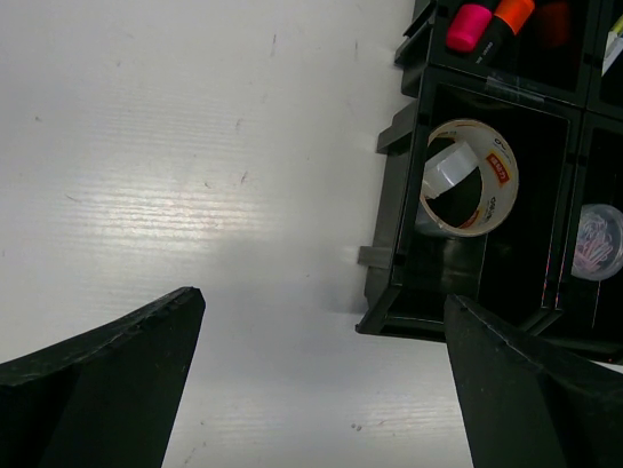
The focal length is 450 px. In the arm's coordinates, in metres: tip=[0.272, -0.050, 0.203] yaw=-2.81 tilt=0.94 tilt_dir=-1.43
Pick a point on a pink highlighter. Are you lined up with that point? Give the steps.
Pink highlighter: at (471, 21)
Where the gripper would land if lowered straight down: (266, 281)
Error right in the picture ≈ 0.155 m
Error up in the picture ≈ 0.205 m
Picture right, in the arm's axes = (cos(yaw), sin(yaw)) = (cos(-2.81), sin(-2.81)) = (-0.946, -0.326)
Picture up, in the arm's axes = (-sin(yaw), cos(yaw)) = (0.326, -0.946)
Move = error right × picture right + error up × picture up = 0.155 × (-0.946, -0.326) + 0.205 × (0.326, -0.946) = (-0.080, -0.244) m
Target = tip + move = (0.272, -0.050) + (-0.080, -0.244) = (0.192, -0.294) m
Length of the move = √((-0.080)² + (-0.244)²) = 0.257 m
Lined up (within 0.02 m)? 0.257 ≥ 0.02, so no
